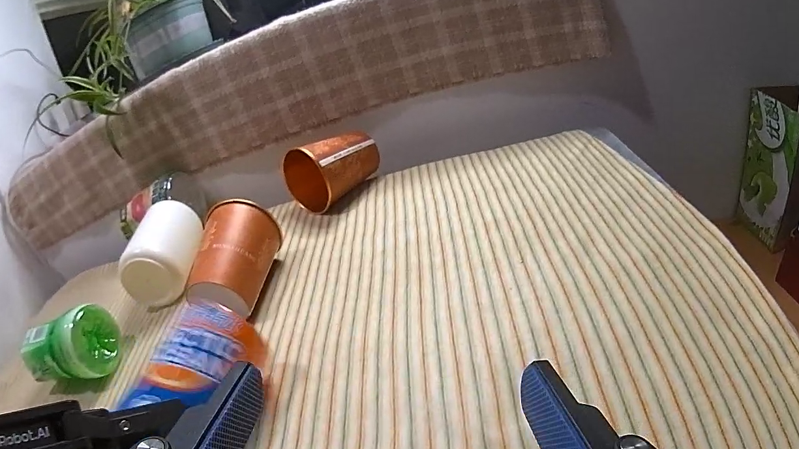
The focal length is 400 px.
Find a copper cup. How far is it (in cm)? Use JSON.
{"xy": [329, 179], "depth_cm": 36.2}
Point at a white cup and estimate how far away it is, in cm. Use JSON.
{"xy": [155, 264], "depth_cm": 31.3}
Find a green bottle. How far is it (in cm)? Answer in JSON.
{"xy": [79, 344], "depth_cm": 25.3}
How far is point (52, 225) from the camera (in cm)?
48.2
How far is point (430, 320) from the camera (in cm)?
24.7
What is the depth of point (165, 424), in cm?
14.8
